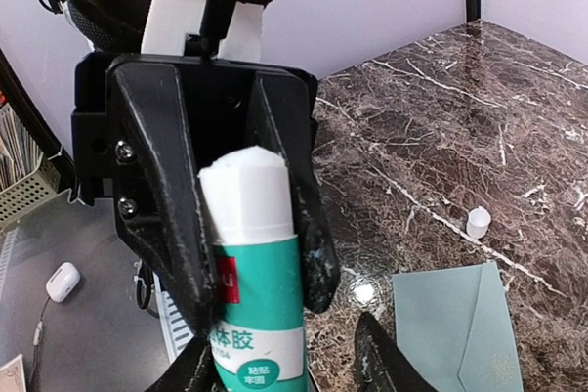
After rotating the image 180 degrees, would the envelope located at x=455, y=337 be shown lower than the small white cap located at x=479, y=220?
no
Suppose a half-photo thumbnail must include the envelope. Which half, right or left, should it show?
right
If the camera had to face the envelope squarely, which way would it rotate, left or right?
right
